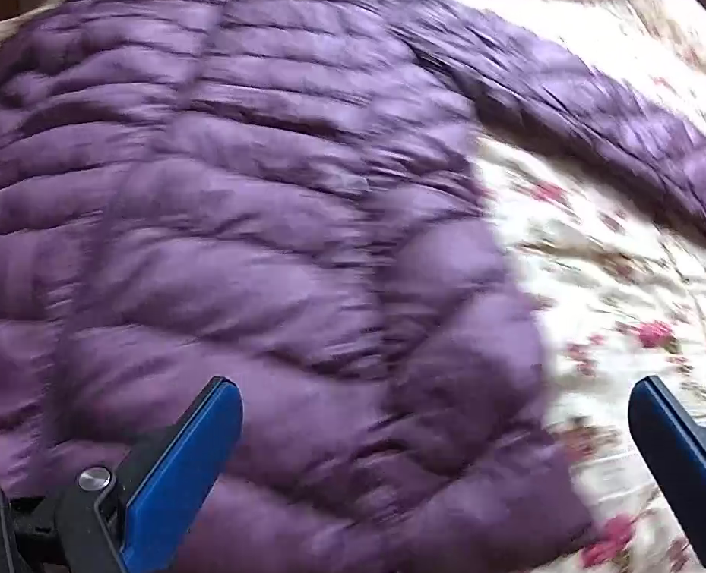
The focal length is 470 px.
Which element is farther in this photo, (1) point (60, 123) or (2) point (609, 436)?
(1) point (60, 123)

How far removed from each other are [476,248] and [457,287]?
0.029m

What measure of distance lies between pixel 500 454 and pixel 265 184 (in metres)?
0.183

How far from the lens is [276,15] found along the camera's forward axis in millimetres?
384

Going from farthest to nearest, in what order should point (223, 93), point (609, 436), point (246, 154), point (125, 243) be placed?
point (223, 93), point (246, 154), point (125, 243), point (609, 436)

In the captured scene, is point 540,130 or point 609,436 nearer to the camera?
point 609,436

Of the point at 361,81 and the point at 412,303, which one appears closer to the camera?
the point at 412,303

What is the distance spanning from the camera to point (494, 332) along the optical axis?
176 mm

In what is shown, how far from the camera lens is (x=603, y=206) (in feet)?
0.935

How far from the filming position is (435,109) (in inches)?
11.90

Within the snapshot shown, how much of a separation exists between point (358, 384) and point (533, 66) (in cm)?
31.3

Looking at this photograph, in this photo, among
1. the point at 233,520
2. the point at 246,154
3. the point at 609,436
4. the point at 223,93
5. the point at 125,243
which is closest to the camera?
the point at 233,520

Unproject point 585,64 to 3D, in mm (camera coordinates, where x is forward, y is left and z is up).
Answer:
(361, -211, 208)

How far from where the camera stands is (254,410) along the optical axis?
0.169 meters

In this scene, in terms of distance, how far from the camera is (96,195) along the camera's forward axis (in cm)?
23.1

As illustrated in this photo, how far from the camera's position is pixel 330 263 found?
0.226m

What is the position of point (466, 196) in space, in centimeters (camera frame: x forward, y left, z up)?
(25.4, -6.3, 5.1)

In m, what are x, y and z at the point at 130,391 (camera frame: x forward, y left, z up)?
(0.170, 0.090, -0.042)

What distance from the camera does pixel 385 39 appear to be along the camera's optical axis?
364 mm

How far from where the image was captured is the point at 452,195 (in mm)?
251

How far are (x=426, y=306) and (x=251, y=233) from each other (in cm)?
9.5

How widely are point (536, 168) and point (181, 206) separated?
0.759ft

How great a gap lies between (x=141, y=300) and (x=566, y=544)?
198 mm
